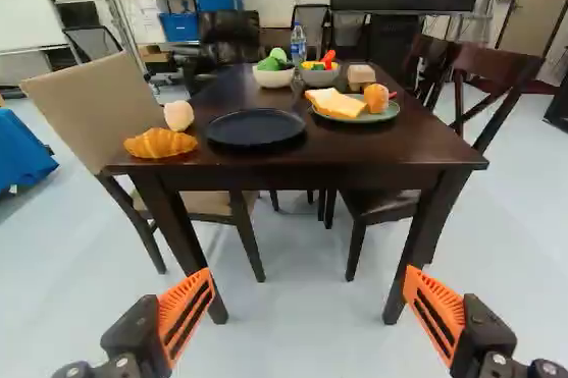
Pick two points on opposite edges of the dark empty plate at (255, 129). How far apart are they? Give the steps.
Actual span ≈ 24.8 cm
Edges: (205, 129), (305, 129)
Span in the image = 305 - 205 = 100 px
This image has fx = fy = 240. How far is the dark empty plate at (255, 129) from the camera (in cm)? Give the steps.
Depth = focal length × actual span / span in the image = 240 × 24.8 / 100 = 59.5 cm
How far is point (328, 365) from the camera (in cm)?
89.4
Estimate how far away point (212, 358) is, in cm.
91.5
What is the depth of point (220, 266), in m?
1.23
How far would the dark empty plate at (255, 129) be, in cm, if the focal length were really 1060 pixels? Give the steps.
Depth = focal length × actual span / span in the image = 1060 × 24.8 / 100 = 262.9 cm
